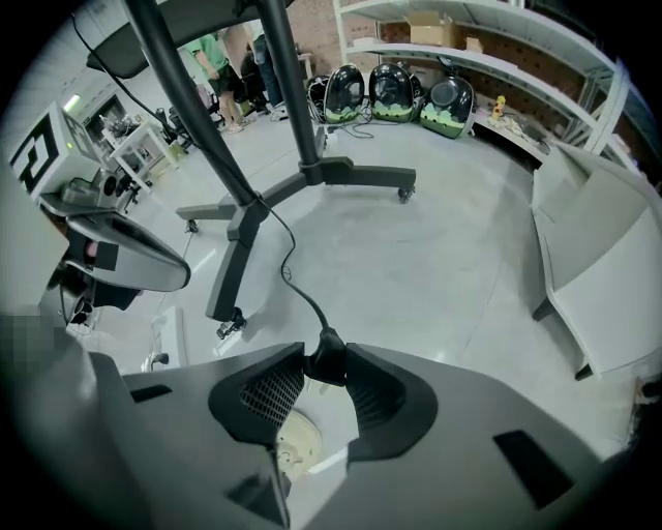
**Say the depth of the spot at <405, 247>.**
37.8 cm.

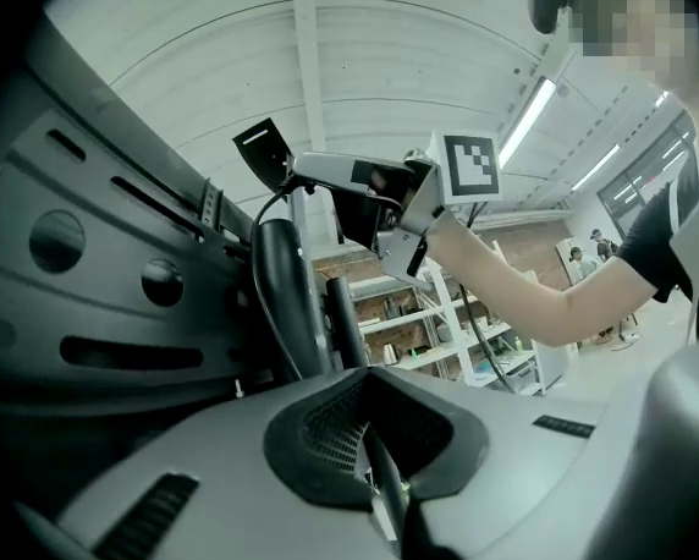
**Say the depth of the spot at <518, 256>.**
272.0 cm.

